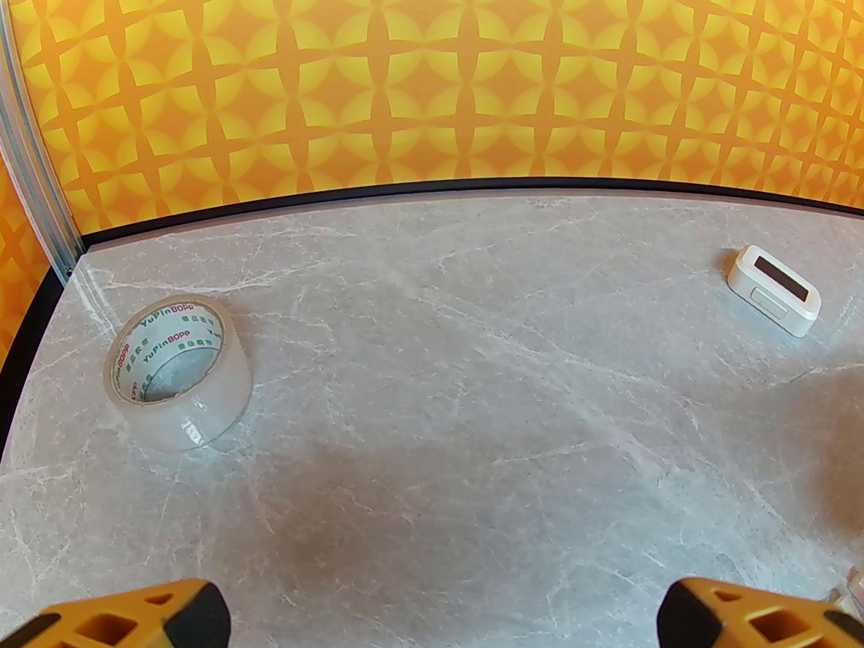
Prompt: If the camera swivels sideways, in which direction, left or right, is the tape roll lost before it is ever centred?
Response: right

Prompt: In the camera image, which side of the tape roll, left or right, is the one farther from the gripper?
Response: left

